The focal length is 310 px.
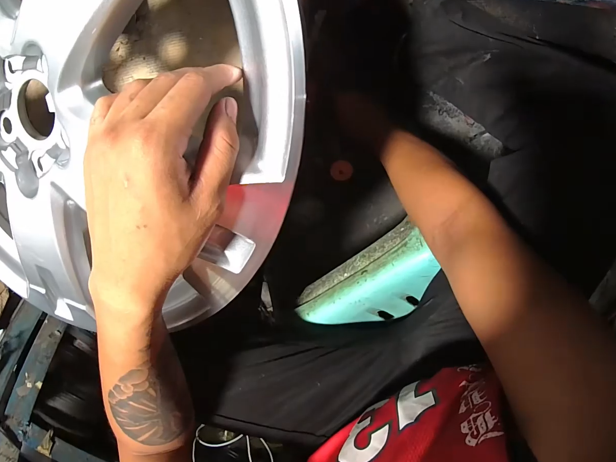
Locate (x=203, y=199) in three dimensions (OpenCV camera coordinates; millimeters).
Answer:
(-55, -16, 156)

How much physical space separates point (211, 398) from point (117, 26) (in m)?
0.359

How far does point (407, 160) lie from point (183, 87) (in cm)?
27.6

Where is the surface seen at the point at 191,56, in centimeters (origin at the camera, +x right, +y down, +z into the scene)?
(-14.0, -20.6, 31.2)

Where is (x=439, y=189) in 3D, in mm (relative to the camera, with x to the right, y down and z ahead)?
(133, -41, 295)

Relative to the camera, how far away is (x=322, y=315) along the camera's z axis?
43.2cm

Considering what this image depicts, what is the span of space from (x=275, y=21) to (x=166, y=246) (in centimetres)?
12.7

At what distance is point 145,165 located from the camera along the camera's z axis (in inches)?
5.07

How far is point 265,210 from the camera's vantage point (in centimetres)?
19.1

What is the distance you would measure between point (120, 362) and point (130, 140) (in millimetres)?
151

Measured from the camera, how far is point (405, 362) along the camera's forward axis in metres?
0.369

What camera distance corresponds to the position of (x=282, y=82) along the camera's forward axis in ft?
0.482

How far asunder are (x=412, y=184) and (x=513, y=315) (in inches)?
7.46

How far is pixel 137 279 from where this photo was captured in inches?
5.94

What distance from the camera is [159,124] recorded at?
12.9 centimetres

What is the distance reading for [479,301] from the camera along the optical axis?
208 mm

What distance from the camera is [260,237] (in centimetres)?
20.4
